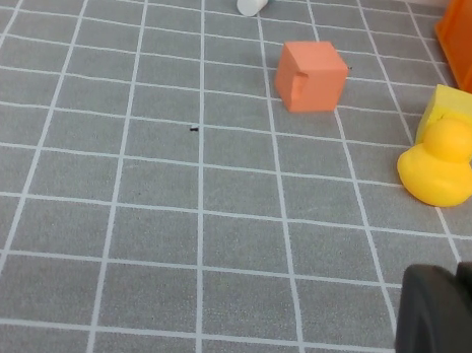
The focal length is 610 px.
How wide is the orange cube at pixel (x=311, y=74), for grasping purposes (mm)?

53

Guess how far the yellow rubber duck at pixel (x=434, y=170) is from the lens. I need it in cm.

38.1

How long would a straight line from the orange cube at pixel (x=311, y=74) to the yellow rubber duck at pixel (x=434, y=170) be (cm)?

10.4

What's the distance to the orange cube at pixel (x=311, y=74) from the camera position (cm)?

42.4

